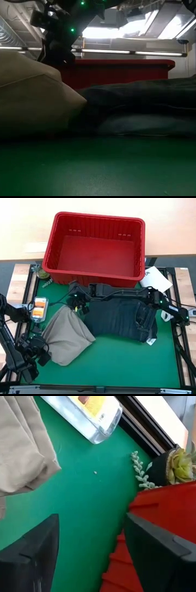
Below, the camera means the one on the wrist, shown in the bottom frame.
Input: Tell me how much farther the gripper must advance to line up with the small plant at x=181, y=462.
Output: 0.215 metres
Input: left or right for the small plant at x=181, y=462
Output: Right
